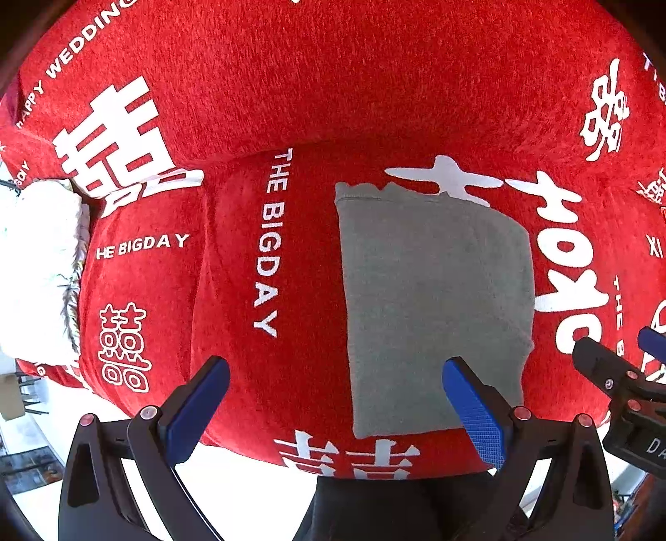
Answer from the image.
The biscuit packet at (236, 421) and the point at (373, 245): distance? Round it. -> This image doesn't seem to have a biscuit packet in it.
Which one is more in the foreground, the point at (457, 172) or the point at (330, 81)? -> The point at (330, 81) sits closer.
What's the camera depth reading for the point at (299, 140)? Round it. -> Approximately 13 in.
please estimate depth for the small grey garment at (433, 300)
Round it. -> Around 10 in.
